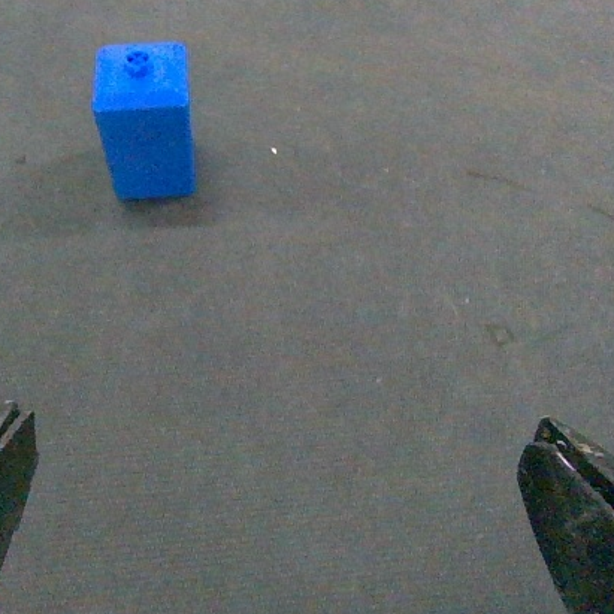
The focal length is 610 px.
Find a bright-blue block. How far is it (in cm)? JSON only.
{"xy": [139, 103], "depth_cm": 29.2}
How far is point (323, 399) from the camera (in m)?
0.274
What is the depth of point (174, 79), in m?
0.308
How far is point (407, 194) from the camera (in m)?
0.345
